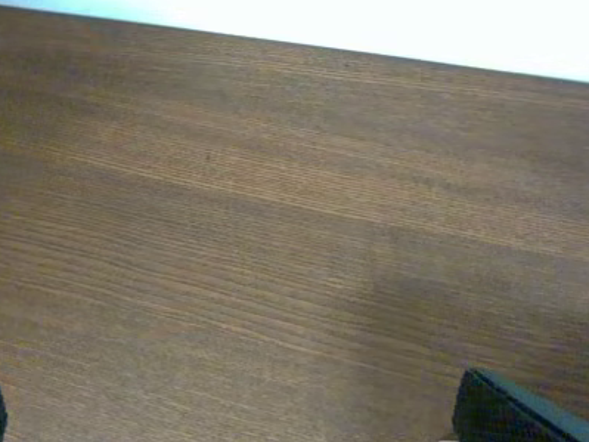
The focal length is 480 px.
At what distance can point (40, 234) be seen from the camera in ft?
1.187

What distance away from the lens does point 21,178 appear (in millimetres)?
378

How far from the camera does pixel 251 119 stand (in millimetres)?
400

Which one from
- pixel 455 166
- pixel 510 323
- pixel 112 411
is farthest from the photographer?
pixel 455 166

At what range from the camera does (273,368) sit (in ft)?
1.096

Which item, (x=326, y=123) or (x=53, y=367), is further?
(x=326, y=123)

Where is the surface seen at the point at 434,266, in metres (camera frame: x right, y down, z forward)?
(0.100, 0.033, 0.361)

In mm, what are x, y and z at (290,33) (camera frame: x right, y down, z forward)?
(-5, -163, 420)

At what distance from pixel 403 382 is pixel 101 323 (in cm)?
21.9

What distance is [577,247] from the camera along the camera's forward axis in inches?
14.53

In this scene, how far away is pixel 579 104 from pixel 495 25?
0.097 meters

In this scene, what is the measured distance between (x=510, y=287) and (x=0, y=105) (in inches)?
17.44

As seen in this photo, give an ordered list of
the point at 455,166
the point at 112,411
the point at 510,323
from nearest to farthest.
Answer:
the point at 112,411 → the point at 510,323 → the point at 455,166

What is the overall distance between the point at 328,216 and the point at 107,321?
0.605 feet

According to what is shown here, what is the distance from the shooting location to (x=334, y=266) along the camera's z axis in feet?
1.180

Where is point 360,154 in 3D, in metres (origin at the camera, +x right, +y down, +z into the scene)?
(0.051, -0.053, 0.391)

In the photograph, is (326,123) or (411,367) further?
(326,123)

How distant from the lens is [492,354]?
0.342m

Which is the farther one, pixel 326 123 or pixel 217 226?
pixel 326 123

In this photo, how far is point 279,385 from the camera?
33.1cm

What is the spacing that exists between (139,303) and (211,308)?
0.055 m

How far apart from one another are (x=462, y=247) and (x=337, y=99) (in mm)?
154

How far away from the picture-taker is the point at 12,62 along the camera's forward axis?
0.416 meters
